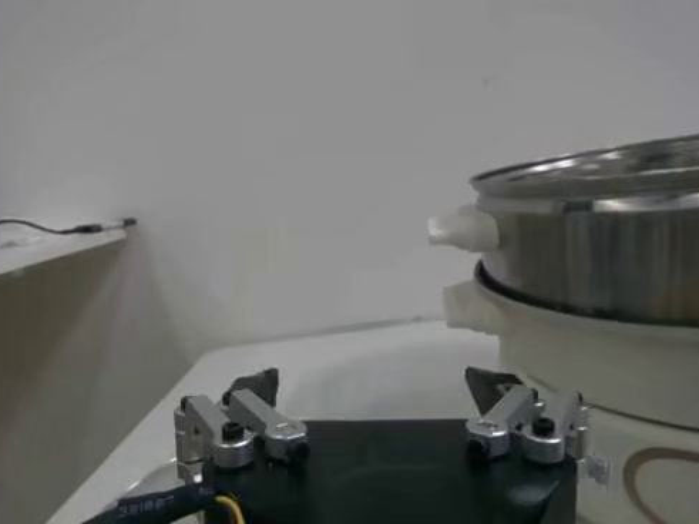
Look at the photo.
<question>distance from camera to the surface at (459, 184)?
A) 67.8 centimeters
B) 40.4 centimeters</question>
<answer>A)</answer>
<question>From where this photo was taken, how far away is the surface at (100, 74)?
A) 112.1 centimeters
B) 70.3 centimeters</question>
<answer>B)</answer>
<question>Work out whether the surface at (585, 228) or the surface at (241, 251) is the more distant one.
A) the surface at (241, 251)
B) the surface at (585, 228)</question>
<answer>A)</answer>
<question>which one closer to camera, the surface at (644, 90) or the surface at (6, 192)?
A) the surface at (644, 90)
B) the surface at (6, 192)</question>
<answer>A)</answer>
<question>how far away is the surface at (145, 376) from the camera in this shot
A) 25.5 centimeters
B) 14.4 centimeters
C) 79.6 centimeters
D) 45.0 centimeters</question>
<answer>C)</answer>
